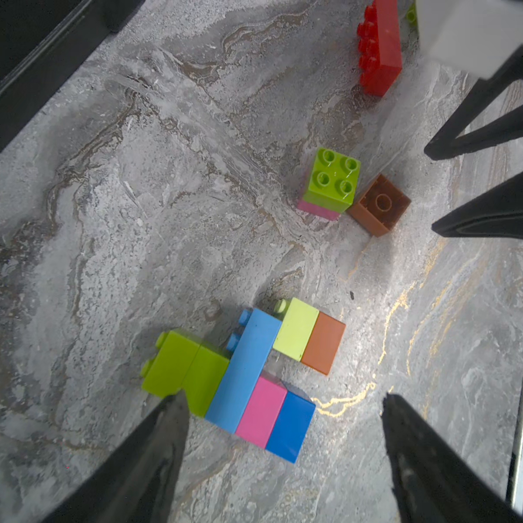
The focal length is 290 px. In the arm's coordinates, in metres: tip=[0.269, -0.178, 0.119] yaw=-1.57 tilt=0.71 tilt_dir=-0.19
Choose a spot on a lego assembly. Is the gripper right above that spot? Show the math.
Lego assembly: pixel (249, 376)
Going straight down, the gripper lands at: (264, 371)
Error right in the picture ≈ -0.009 m
Error up in the picture ≈ -0.003 m
Picture right, in the arm's axes = (cos(yaw), sin(yaw)) = (cos(-1.57), sin(-1.57)) = (0.001, -1.000)
Picture up, in the arm's axes = (-sin(yaw), cos(yaw)) = (1.000, 0.001)
Move = error right × picture right + error up × picture up = -0.009 × (0.001, -1.000) + (-0.003) × (1.000, 0.001) = (-0.003, 0.009) m
Target = tip + move = (0.269, -0.178) + (-0.003, 0.009) = (0.266, -0.169) m
Distance to move = √((-0.003)² + 0.009²) = 0.009 m
Lined up (within 0.02 m)? 0.009 < 0.02, so yes
